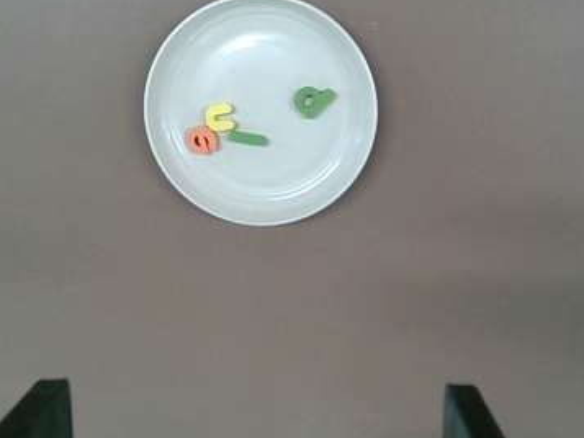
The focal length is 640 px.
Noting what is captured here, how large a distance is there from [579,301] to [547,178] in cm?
12.4

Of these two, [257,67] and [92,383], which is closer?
[257,67]

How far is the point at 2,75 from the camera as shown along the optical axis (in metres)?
0.56

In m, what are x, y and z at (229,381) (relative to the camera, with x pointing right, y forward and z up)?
(-0.060, 0.634, -0.158)

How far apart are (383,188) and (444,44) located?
13.7 centimetres

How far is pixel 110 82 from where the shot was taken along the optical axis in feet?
1.84

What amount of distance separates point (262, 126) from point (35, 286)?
0.27 meters

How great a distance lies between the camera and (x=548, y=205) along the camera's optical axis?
1.864ft

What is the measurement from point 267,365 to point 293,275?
9.6cm

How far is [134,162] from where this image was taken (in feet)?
1.90

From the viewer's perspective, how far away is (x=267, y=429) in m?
0.65

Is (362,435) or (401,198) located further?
(362,435)

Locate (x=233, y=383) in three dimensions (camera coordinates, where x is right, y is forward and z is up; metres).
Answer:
(-0.057, 0.634, -0.160)

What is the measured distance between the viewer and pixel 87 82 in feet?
1.84

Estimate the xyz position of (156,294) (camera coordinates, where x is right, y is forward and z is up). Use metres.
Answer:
(-0.129, 0.614, -0.072)

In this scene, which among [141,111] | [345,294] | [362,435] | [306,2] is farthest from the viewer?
[362,435]

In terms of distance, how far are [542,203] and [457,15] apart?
186 millimetres

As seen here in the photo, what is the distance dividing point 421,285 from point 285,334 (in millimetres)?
137

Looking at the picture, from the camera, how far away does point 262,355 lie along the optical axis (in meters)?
0.62

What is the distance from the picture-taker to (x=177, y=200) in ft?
1.93

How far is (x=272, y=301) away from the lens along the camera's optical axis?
0.61m

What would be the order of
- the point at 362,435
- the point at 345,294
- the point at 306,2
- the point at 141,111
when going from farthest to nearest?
the point at 362,435, the point at 345,294, the point at 141,111, the point at 306,2

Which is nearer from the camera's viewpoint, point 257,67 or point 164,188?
point 257,67
